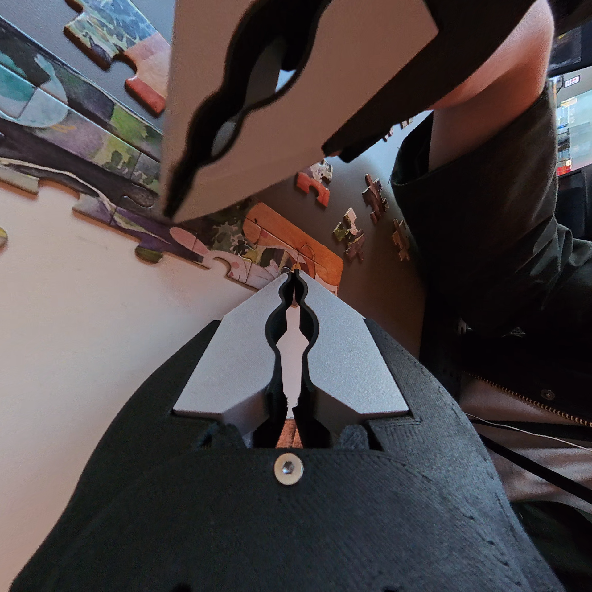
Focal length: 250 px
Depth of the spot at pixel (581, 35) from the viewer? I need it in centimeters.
86.4
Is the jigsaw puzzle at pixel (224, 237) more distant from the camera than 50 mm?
Yes.
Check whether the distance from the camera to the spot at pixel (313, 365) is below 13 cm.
Yes.
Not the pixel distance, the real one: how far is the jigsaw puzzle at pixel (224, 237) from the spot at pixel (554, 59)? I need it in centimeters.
151.3
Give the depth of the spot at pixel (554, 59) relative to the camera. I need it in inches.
35.9
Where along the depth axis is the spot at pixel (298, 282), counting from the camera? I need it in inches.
4.9
